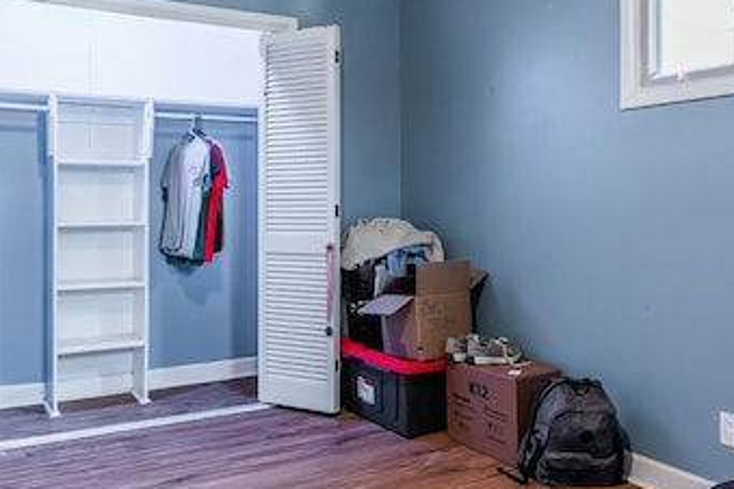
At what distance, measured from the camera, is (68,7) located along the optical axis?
3.54 meters

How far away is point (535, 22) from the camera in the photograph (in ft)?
11.1

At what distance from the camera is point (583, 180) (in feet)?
10.4

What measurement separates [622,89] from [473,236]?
1.17 m

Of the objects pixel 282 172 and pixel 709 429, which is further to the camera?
pixel 282 172

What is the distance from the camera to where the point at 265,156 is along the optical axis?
12.8ft

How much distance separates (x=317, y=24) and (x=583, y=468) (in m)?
2.88

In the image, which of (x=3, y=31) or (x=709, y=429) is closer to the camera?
(x=709, y=429)

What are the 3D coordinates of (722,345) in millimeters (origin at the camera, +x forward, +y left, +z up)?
(2636, -1331, -382)

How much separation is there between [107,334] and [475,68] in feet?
9.10

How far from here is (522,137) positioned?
137 inches

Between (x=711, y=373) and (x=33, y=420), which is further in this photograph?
(x=33, y=420)

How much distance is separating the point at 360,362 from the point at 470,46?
1888mm

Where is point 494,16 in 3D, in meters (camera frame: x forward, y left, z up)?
(3.63, -0.67, 1.22)

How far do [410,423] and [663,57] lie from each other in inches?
80.6

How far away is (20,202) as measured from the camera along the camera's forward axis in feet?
12.7

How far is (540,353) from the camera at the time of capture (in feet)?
11.2

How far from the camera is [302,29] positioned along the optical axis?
13.1 feet

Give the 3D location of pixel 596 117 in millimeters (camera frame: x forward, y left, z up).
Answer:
(3103, -1025, 572)

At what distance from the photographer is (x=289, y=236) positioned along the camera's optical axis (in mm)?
3851

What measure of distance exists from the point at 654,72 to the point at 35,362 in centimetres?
369
